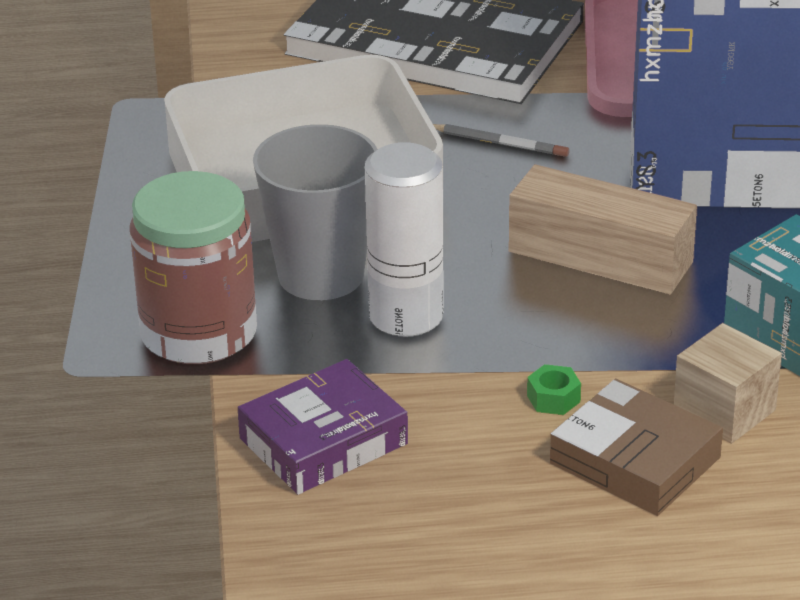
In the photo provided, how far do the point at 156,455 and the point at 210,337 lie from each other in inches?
52.23

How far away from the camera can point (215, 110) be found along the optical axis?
6.129 ft

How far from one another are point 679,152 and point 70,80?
2.052 m

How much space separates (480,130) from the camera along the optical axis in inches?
73.32

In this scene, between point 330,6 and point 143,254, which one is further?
point 330,6

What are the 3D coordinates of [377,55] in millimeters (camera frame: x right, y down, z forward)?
(-18, -197, 1882)

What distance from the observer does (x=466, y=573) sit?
1.459 m

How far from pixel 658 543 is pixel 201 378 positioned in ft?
5.323

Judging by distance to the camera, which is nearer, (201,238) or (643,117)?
(201,238)

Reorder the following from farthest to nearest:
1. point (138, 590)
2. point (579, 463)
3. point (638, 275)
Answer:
point (138, 590) > point (638, 275) > point (579, 463)

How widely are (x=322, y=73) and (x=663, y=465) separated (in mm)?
529

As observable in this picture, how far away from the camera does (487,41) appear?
1952mm

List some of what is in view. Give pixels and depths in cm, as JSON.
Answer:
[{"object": "jar", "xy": [193, 267], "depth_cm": 157.9}, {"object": "box", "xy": [322, 426], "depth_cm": 153.3}]

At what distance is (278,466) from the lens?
153.1cm

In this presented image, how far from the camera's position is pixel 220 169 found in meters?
1.830

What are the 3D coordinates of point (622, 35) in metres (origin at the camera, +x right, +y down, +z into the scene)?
(0.189, -0.225, 1.989)

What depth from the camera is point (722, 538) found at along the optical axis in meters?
1.482

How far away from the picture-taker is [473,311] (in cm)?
168.0
